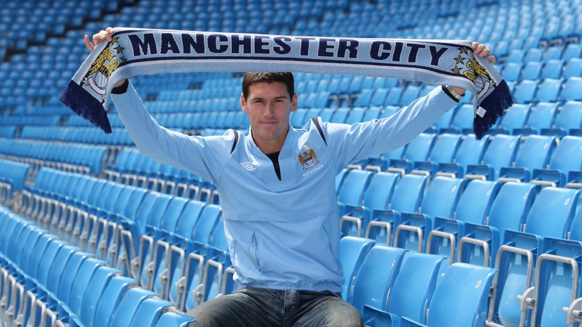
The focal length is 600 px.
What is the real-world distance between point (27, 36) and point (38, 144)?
804 centimetres

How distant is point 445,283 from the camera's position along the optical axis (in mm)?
2059

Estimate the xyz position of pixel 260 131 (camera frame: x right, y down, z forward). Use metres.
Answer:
(-0.11, -0.12, 2.21)

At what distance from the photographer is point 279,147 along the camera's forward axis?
2.32m

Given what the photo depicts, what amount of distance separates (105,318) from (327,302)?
109cm

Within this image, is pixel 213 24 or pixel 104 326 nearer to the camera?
pixel 104 326

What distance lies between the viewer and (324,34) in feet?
47.9

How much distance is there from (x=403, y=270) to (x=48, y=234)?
266 cm

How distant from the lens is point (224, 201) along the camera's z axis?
89.8 inches

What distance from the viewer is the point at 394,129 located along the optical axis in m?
2.24

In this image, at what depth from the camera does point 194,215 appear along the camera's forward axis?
388 cm

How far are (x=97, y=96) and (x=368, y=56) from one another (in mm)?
973

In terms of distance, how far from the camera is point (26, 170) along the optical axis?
298 inches

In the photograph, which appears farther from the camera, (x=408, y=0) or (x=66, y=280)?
(x=408, y=0)

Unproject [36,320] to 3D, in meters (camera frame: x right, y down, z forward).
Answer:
(-1.40, 0.87, 3.31)

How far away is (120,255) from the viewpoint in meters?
4.47

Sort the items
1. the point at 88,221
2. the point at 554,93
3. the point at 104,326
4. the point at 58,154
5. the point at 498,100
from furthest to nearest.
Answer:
the point at 58,154 → the point at 554,93 → the point at 88,221 → the point at 104,326 → the point at 498,100

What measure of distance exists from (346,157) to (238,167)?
427mm

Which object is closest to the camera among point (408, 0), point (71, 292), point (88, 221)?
point (71, 292)

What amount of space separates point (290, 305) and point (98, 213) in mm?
3612

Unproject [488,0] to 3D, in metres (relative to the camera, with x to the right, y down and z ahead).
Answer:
(4.26, -3.51, 12.97)

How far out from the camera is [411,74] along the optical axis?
221 centimetres

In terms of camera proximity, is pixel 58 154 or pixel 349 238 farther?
pixel 58 154
